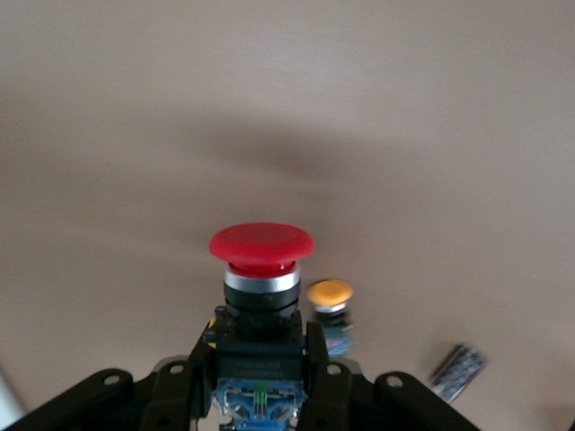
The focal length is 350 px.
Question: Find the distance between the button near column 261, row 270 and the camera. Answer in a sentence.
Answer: It's roughly 13.4 cm from the lens.

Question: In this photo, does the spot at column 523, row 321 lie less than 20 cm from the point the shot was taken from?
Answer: no

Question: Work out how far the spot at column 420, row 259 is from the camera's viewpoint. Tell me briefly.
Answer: 36.8 cm.

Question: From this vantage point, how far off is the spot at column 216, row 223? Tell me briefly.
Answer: Somewhere near 36.1 cm.

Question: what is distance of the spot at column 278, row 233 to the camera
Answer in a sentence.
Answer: That's 14.7 cm.

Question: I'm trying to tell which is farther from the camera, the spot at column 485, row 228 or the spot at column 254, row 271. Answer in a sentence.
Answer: The farther one is the spot at column 485, row 228.

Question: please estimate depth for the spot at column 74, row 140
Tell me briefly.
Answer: Close to 33.8 cm.

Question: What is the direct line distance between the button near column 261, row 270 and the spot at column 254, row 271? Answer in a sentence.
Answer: My estimate is 0.3 cm.

